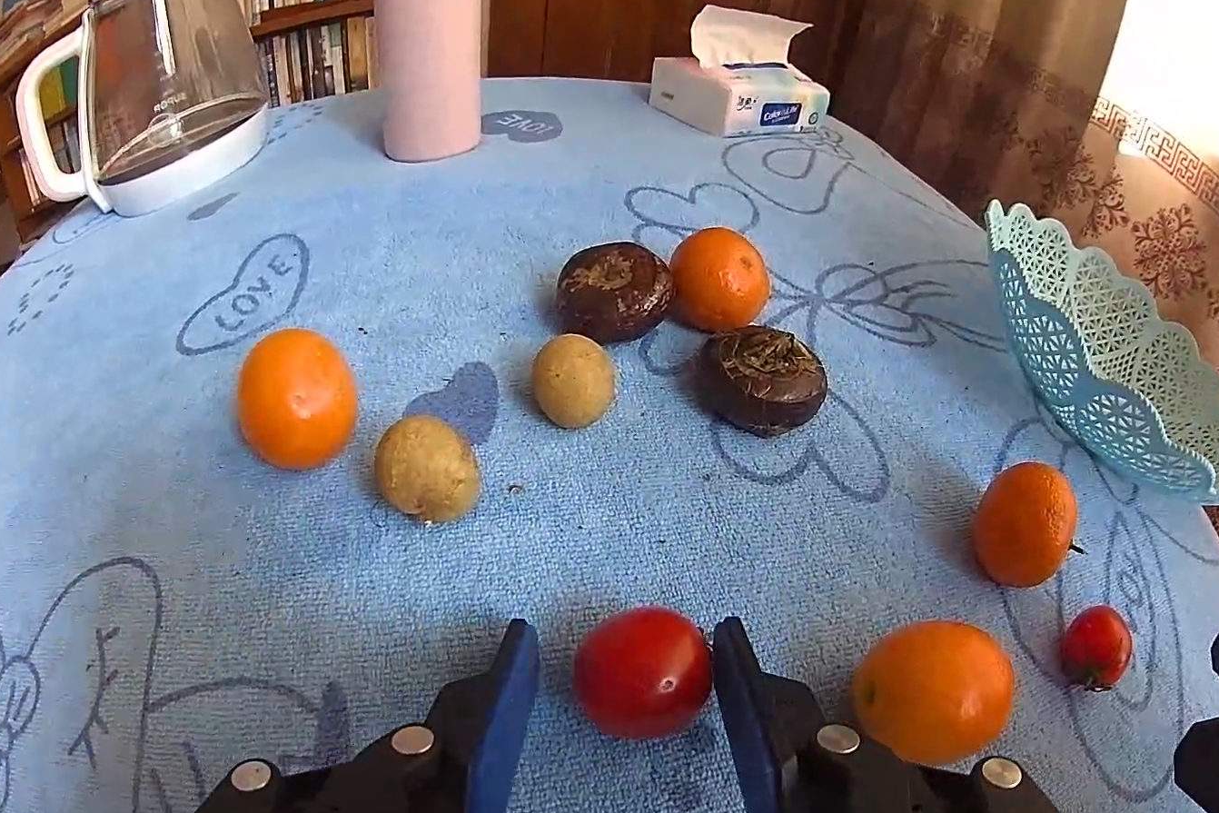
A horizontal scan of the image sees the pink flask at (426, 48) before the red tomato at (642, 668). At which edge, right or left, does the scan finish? right
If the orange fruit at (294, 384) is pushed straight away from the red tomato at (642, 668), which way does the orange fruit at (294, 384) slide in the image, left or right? left
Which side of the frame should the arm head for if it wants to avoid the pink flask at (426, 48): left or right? right
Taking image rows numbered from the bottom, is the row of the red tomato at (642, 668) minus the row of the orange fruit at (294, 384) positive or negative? negative
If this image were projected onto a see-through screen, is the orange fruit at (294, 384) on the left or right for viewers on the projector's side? left
